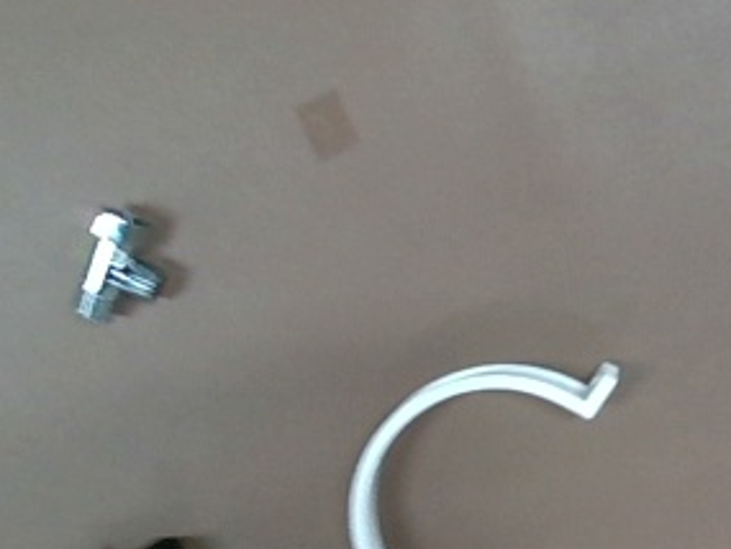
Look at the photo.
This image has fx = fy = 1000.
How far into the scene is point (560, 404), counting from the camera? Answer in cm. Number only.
52.0
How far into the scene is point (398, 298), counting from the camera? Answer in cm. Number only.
53.1
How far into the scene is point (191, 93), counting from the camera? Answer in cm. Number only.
54.1
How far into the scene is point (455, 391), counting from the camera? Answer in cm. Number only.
51.9
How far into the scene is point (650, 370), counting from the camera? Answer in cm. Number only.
50.8
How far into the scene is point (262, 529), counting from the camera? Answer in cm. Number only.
56.2
